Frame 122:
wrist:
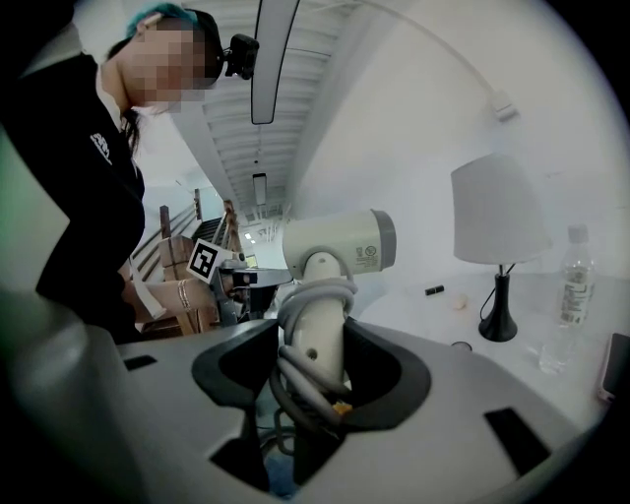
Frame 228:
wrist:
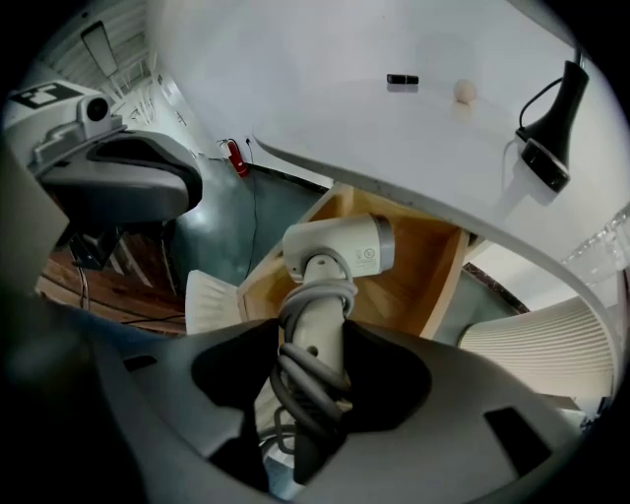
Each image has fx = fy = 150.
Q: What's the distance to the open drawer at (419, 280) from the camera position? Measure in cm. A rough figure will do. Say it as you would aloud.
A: twenty-four centimetres
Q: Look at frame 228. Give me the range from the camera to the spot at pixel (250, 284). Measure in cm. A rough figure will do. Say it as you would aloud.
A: twenty centimetres
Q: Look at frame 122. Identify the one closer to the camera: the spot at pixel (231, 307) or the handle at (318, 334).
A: the handle at (318, 334)
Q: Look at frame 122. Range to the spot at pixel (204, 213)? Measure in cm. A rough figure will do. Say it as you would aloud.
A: four hundred seventeen centimetres
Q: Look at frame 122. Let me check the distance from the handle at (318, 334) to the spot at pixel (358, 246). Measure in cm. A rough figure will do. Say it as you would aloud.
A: nine centimetres
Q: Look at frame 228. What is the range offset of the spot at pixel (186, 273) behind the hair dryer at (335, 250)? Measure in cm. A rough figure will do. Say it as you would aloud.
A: one hundred centimetres
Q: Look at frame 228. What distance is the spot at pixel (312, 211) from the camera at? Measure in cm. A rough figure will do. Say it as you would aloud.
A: twenty-three centimetres
